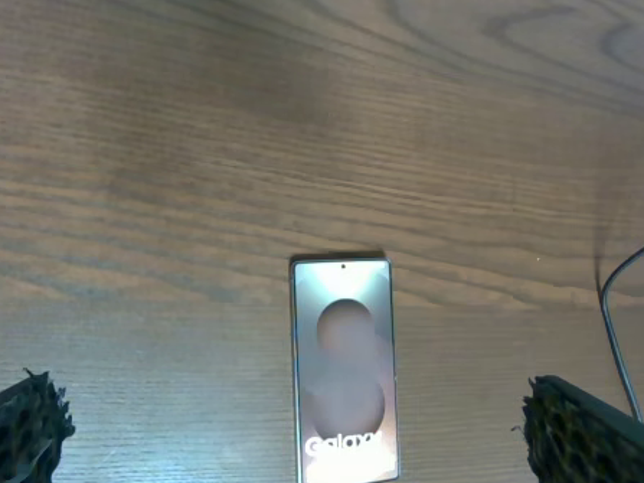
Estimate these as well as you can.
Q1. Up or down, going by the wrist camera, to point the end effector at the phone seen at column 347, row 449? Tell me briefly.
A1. Down, as the camera sees it.

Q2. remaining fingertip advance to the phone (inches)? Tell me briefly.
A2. Close to 6.3 inches.

